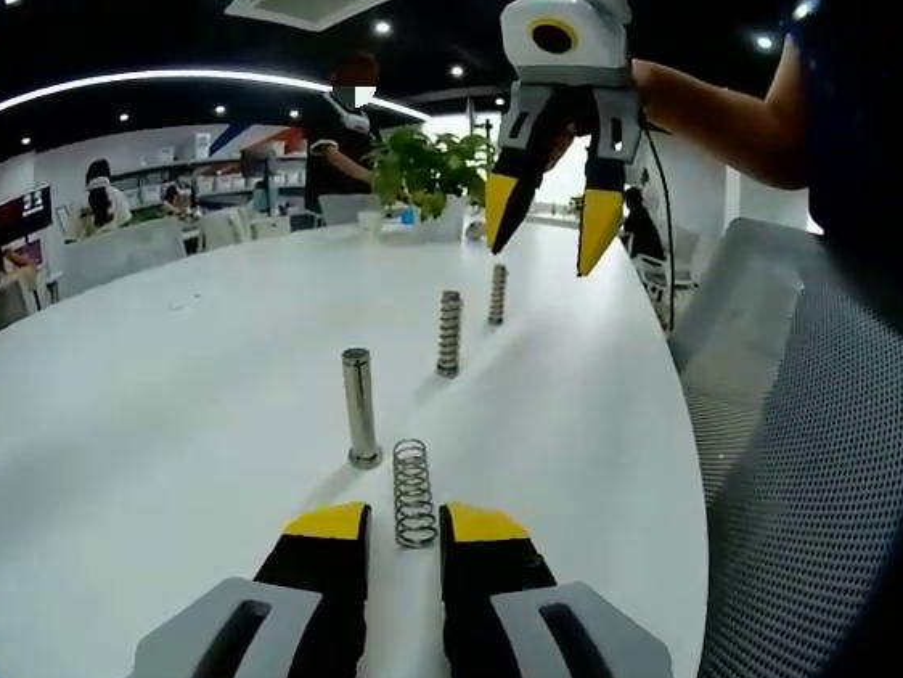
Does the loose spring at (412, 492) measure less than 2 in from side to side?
yes
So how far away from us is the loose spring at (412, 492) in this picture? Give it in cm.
14.3
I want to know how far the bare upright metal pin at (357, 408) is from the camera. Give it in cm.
14.3
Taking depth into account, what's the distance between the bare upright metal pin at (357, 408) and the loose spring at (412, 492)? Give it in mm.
45
